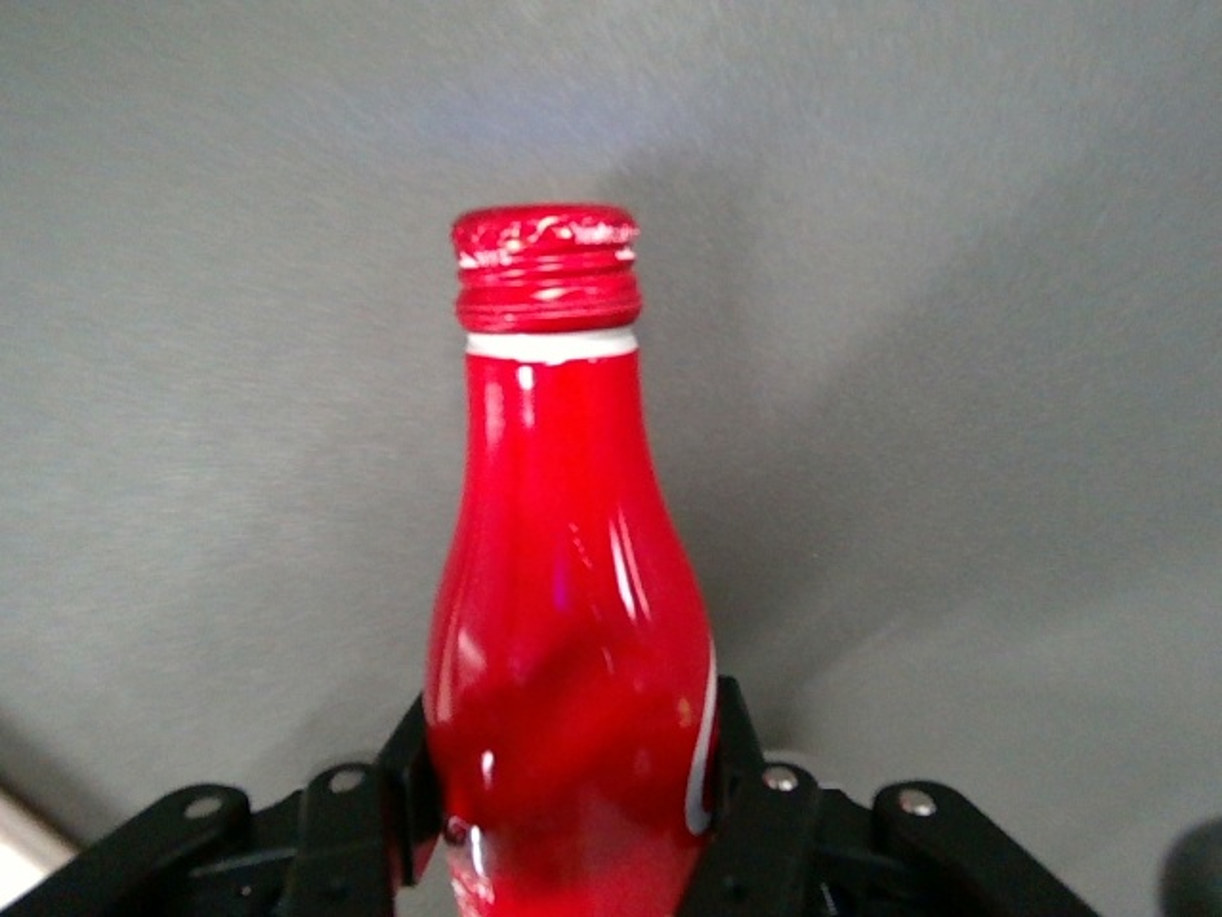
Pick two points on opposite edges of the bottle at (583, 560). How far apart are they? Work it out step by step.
Real span ≈ 3.9 cm
Endpoints: (447, 560), (686, 560)
Span in pixels = 686 − 447 = 239 px
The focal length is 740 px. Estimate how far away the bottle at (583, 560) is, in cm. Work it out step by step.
Depth = focal length × real span / span in pixels = 740 × 3.9 / 239 = 12.1 cm
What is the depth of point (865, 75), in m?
0.140
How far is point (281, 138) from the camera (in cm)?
14.3
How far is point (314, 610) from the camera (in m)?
0.167
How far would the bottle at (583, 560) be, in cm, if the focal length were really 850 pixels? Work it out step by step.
Depth = focal length × real span / span in pixels = 850 × 3.9 / 239 = 13.9 cm
